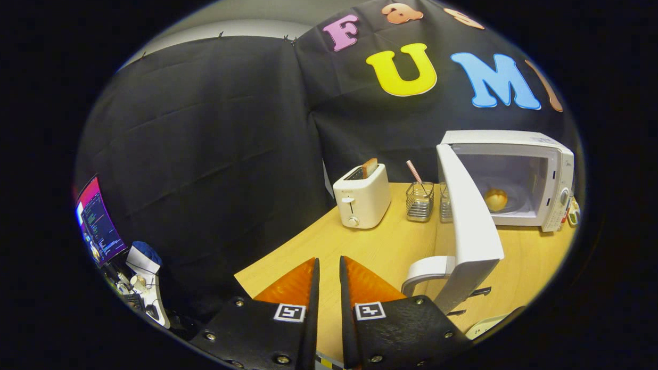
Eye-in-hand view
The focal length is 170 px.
Point to the tan slice, then give the depth in mm. (369,166), 492mm
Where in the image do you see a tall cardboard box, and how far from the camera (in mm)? I can't spot any tall cardboard box.
